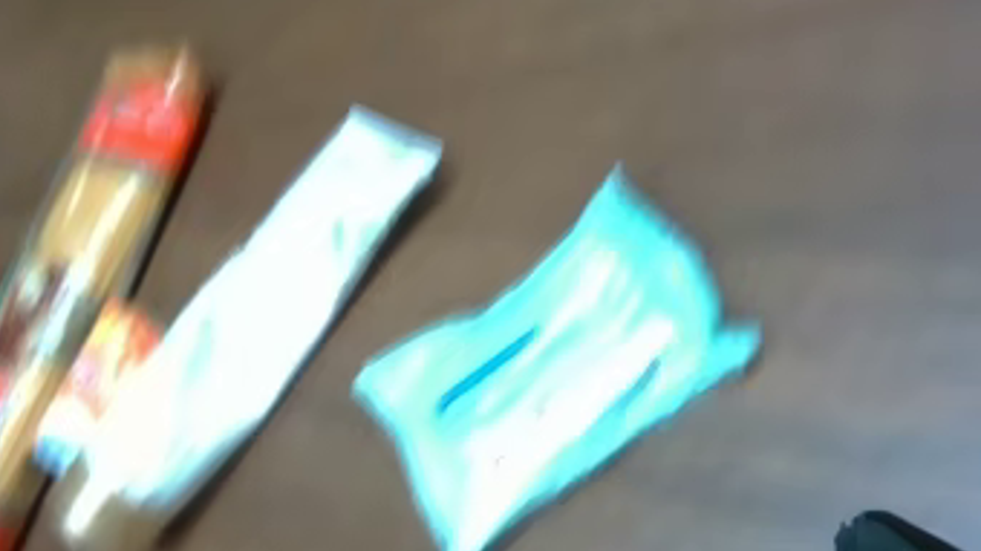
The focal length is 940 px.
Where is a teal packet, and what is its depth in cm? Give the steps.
Location: (526, 388)
Endpoints: (492, 306), (605, 459)
Size in the image = √((605 − 492)² + (459 − 306)²) = 190 px
Actual size ≈ 6.4 cm
Distance = focal length × actual size ÷ size in the image = 940 × 6.4 ÷ 190 = 31.7 cm
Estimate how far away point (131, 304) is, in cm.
48.1
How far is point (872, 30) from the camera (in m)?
0.34
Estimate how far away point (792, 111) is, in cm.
34.7
